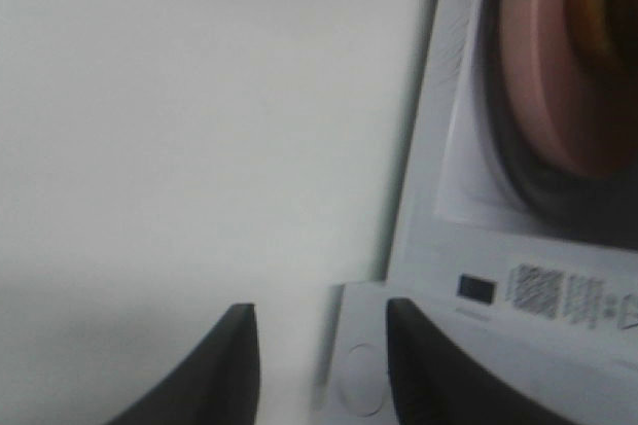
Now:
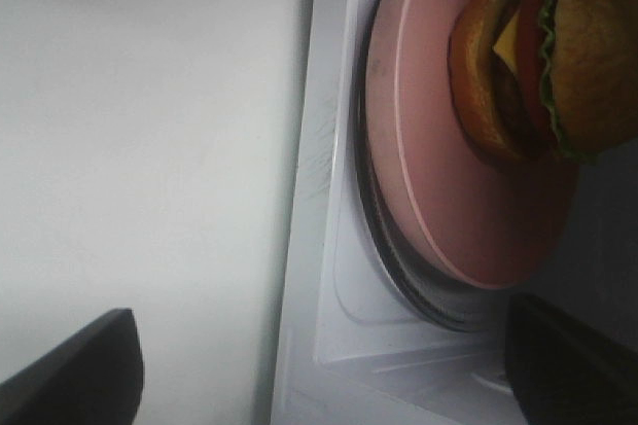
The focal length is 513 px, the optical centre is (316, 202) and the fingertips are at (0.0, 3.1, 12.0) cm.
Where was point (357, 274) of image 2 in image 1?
[471, 162]
